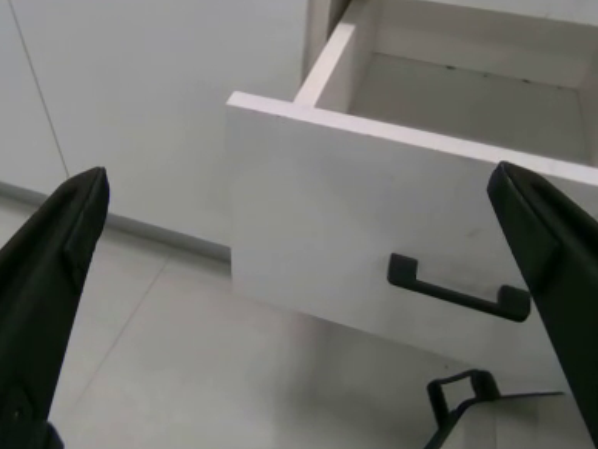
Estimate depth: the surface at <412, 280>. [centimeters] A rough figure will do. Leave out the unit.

38

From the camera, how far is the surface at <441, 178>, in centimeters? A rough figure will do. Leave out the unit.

32

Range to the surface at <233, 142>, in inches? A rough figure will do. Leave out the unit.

14

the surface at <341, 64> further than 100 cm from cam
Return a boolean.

False

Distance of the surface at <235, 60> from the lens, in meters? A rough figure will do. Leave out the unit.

0.57

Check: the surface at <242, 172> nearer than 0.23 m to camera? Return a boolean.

False

